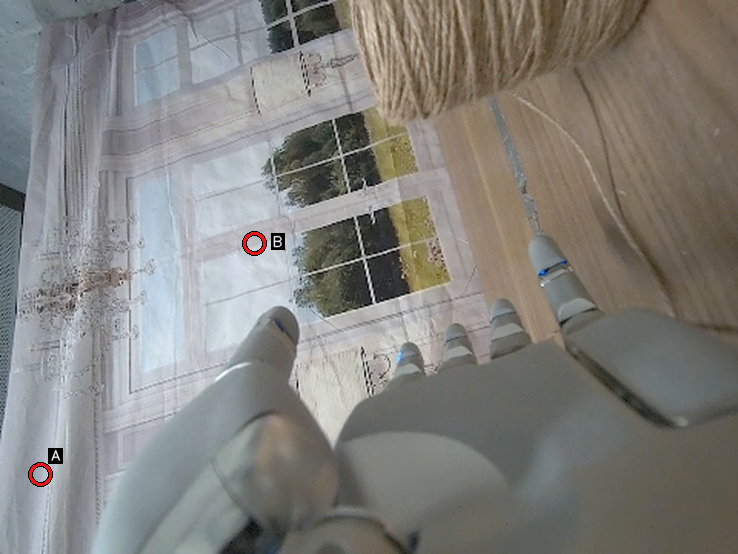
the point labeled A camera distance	21.8 in
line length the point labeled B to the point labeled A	18.7 in
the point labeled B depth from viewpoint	24.0 in
